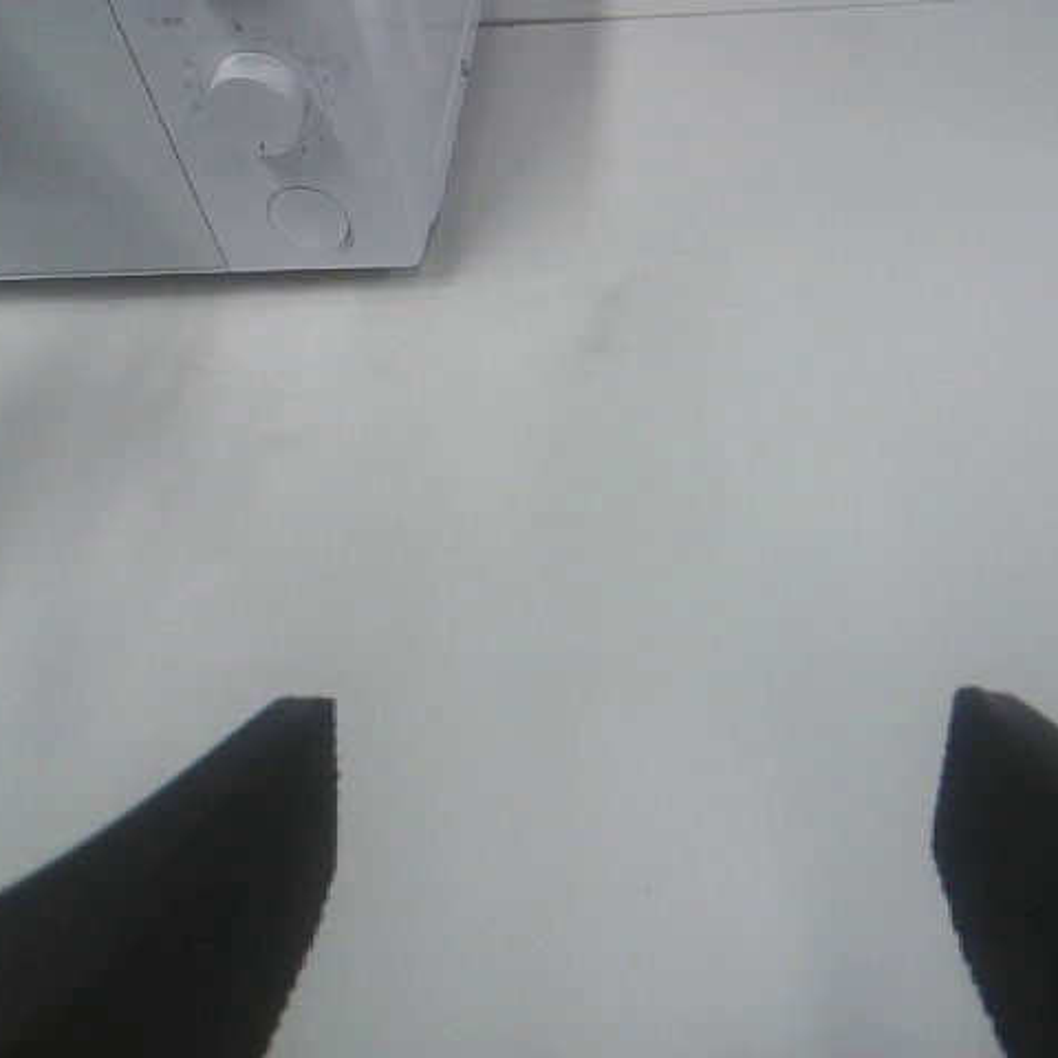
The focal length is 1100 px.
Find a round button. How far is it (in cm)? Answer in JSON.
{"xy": [311, 221], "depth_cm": 48.9}
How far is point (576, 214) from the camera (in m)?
0.555
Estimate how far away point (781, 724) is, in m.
0.368
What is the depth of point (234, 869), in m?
0.091
